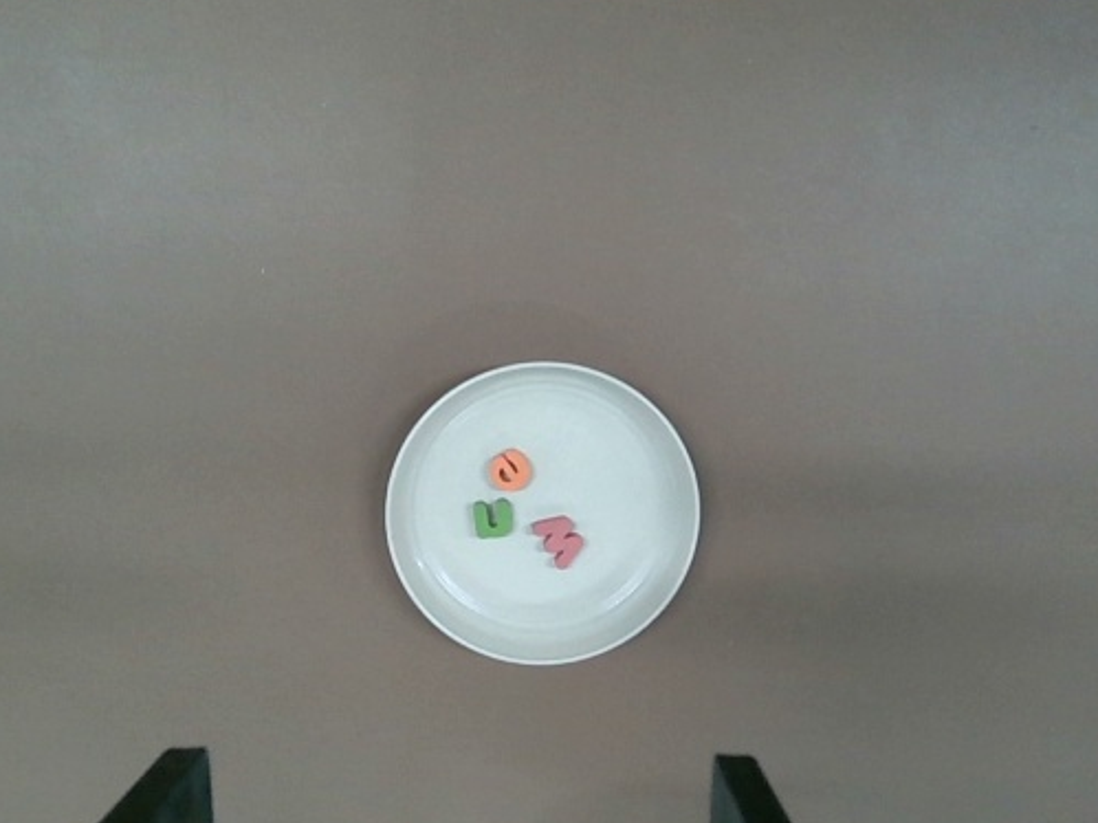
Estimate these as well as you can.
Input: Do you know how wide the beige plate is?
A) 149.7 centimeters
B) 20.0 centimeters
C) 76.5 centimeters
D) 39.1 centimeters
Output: B) 20.0 centimeters
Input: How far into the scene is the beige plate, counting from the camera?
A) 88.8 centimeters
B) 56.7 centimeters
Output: B) 56.7 centimeters
